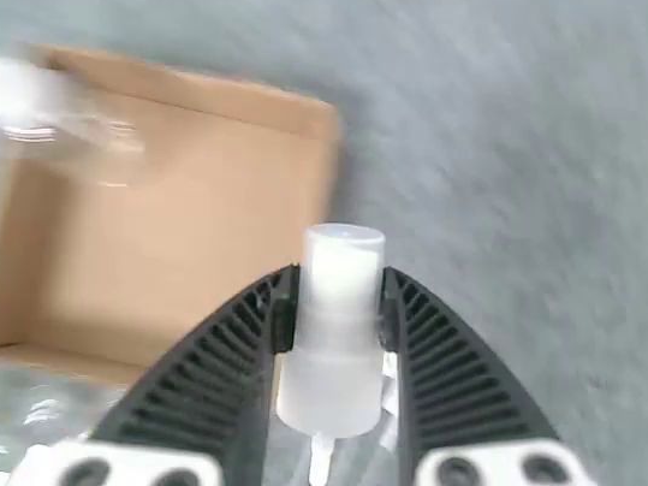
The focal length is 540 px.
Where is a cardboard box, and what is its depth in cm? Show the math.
Position in the image: (94, 276)
Edges: (118, 382), (182, 72)
Span in pixels = sqrt((182 - 118)^2 + (382 - 72)^2) = 317 px
Physical span: about 17.7 cm
Depth = focal length * physical span / span in pixels = 540 * 17.7 / 317 = 30.2 cm
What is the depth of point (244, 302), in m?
0.115
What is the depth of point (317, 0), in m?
0.388
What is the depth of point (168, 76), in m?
0.315
